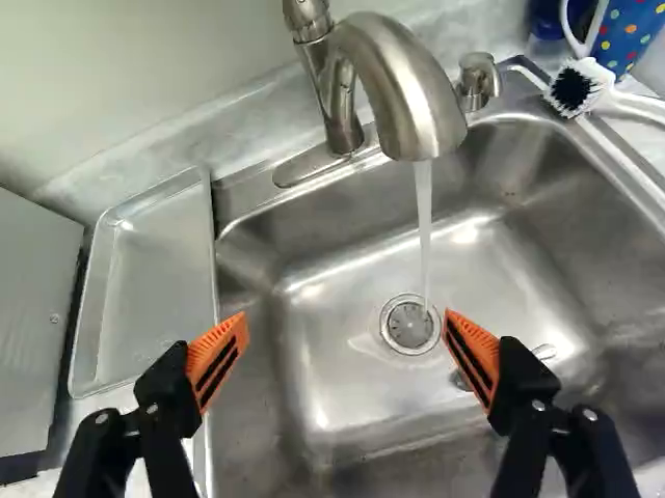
**From this vantage point, how far off is the spot at pixel (258, 111)? Roughly is fine.**
15 inches

**What's the camera depth reading for the spot at pixel (74, 413)? Roughly is fine.**
13 inches

**Need depth of the spot at pixel (160, 145) from the camera. Roughly is fine.**
15 inches

**What depth would a depth sensor at the camera report for the spot at pixel (155, 291)? Roughly is fine.**
14 inches

**Which is more close to camera, the spot at pixel (253, 337) or the spot at pixel (581, 471)?**
The spot at pixel (581, 471)

**What is the distance between the spot at pixel (155, 291) and the spot at pixel (581, 471), measured point to point? Roughly is fine.**
18 inches

**please estimate depth for the spot at pixel (326, 155)
Roughly is fine.**
15 inches

